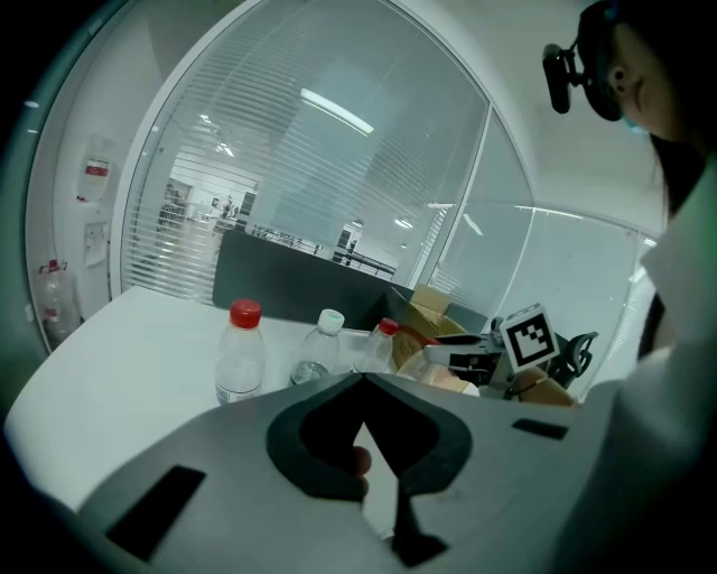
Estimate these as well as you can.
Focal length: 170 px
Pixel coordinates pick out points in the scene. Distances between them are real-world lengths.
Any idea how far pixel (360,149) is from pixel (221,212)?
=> 511 millimeters.
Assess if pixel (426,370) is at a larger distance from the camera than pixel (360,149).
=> No.
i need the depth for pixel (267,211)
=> 472 millimeters.
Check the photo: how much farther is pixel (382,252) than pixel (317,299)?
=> 128 millimeters.
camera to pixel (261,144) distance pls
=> 377 millimeters.
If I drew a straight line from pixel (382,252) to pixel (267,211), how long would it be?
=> 468 millimeters.
